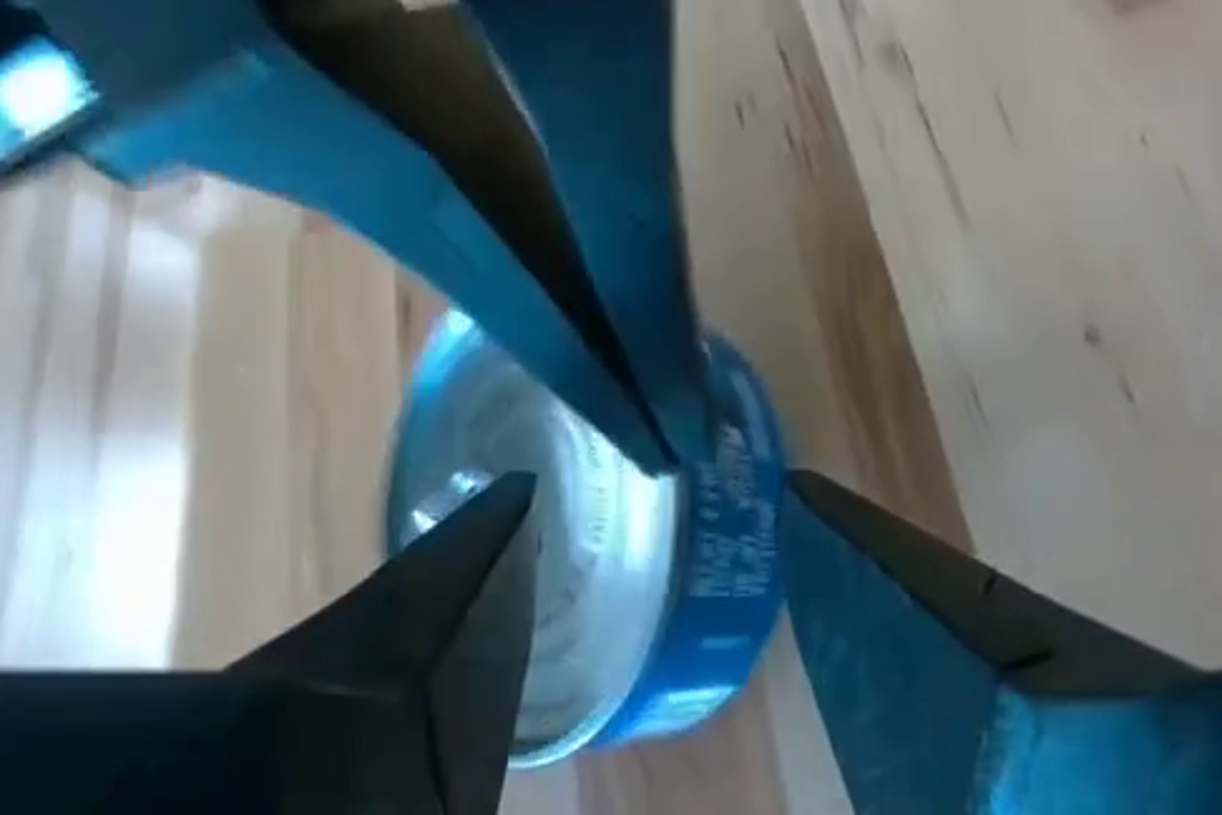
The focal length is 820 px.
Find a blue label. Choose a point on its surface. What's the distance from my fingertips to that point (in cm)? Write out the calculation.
Where the fingertips would meet: pixel (668, 512), depth ≈ 11.0 cm
Blue label: pixel (725, 567), depth ≈ 12.6 cm
Forward = object depth - fingertip depth = 12.6 - 11.0 = 1.6 cm
Right of the fingertips ≈ 1.0 cm
Down from the fingertips ≈ 1.1 cm
Total distance = sqrt(forward^2 + right^2 + down^2) = sqrt(1.6^2 + 1.0^2 + 1.1^2) = 2.2 cm
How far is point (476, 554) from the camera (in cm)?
7.8
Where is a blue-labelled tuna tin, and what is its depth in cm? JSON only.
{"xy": [657, 554], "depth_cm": 12.2}
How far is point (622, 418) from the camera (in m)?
0.110
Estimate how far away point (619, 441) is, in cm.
11.2
